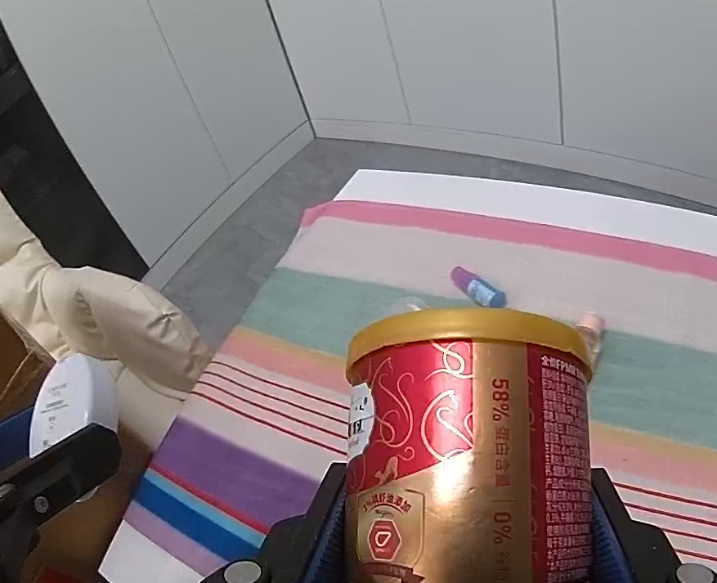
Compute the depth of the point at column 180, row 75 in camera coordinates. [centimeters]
126.7 centimeters
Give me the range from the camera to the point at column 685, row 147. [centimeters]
95.0 centimeters
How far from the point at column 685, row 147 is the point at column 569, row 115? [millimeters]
295 millimeters
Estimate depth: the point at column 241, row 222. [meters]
1.518 meters
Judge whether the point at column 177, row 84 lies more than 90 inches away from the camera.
no
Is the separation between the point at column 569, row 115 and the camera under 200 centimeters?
yes
